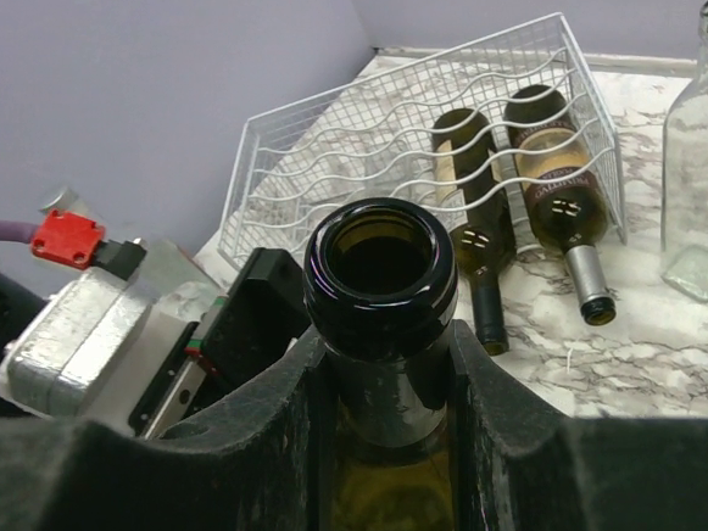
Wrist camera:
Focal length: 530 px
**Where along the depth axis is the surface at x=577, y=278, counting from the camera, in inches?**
17.4 inches

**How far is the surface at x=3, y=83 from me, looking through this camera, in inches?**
24.1 inches

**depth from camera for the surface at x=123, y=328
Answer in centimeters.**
18.5 centimeters

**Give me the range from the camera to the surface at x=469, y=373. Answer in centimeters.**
10.0 centimeters

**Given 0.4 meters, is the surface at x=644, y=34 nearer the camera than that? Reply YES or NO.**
NO

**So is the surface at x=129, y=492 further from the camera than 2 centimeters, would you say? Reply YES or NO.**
YES

